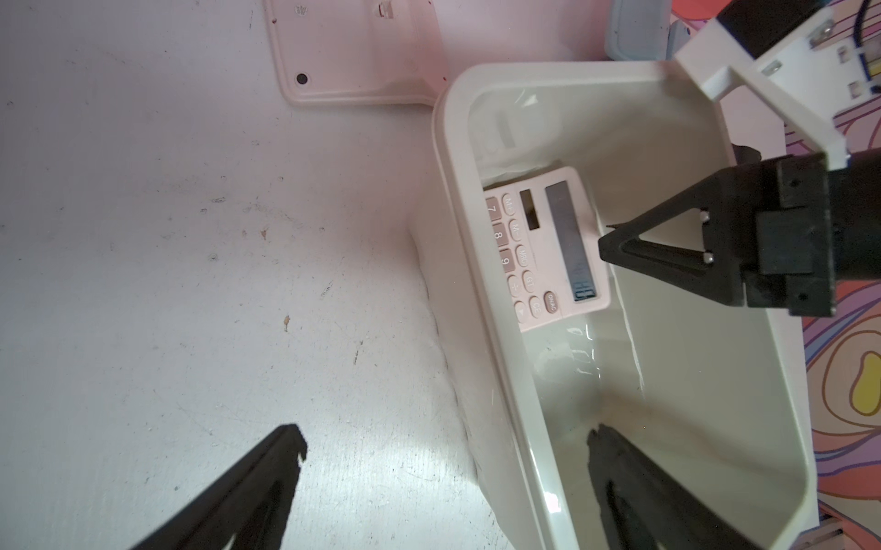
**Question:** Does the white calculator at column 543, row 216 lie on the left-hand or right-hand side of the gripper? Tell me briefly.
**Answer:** My answer: right.

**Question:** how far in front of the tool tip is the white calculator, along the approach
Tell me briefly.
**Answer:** Roughly 18.4 centimeters.

